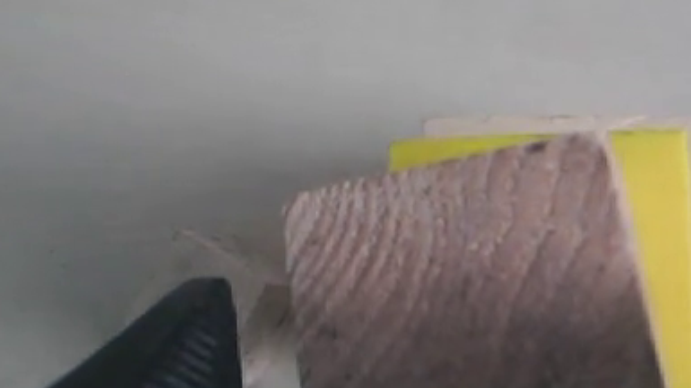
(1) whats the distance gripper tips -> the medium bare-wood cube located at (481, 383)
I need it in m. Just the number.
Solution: 0.005
